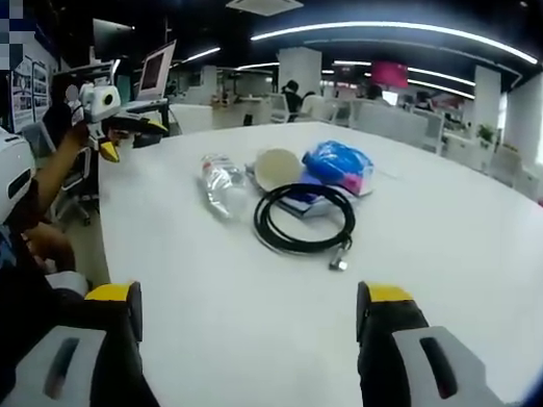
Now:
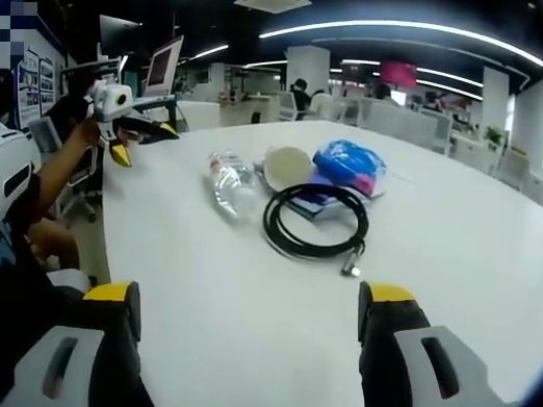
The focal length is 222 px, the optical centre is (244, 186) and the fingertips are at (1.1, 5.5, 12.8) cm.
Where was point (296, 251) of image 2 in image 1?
[286, 247]
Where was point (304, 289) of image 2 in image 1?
[293, 283]
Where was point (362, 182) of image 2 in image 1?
[350, 181]
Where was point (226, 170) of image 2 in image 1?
[218, 171]
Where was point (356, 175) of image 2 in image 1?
[344, 174]
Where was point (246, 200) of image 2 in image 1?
[237, 200]
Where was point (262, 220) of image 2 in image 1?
[253, 218]
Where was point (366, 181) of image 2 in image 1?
[354, 180]
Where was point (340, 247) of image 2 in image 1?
[328, 242]
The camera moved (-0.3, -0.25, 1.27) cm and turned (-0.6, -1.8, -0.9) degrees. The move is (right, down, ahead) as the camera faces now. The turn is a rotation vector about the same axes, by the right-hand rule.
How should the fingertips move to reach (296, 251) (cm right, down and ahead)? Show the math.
Match in image 1: (286, 247)
Lens distortion: small
Without the rotation = (286, 247) rotated by (0.6, 1.8, 0.9) degrees = (292, 246)
Parallax in y = 246 - 251 = -5 px, too small to triangulate
Depth by eye: about 22.1 cm
Right of the camera: about 5.5 cm
Down from the camera: about 6.8 cm
From the fingertips = (right, down, depth) - fingertips = (5.5, 6.8, 22.1) - (1.1, 5.5, 12.8) = (4.4, 1.3, 9.3) cm
Between the fingers? no
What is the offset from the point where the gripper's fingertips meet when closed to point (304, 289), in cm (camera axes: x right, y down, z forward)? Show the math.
Match in image 1: (293, 283)
Lens distortion: too large to triangulate
Depth by eye: about 18.3 cm
Right of the camera: about 5.5 cm
Down from the camera: about 9.5 cm
From the fingertips = (right, down, depth) - fingertips = (5.5, 9.5, 18.3) - (1.1, 5.5, 12.8) = (4.4, 4.0, 5.5) cm
Between the fingers? no
